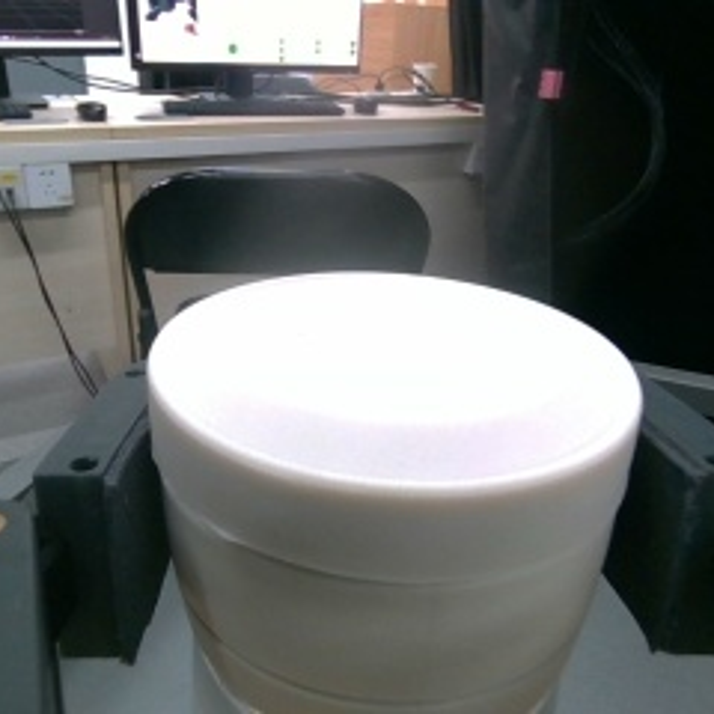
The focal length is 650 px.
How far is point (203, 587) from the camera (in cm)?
7.5
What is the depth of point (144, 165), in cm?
138.6
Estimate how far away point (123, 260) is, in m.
1.455
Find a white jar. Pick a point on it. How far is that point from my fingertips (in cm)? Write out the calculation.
Where the fingertips would meet: pixel (364, 401), depth: about 11.4 cm
White jar: pixel (394, 492), depth: about 6.0 cm
Forward = object depth - fingertip depth = 6.0 - 11.4 = -5.4 cm
Right of the fingertips: about -0.2 cm
Down from the fingertips: about 0.5 cm
Total distance = sqrt(forward^2 + right^2 + down^2) = sqrt((-5.4)^2 + (-0.2)^2 + 0.5^2) = 5.4 cm
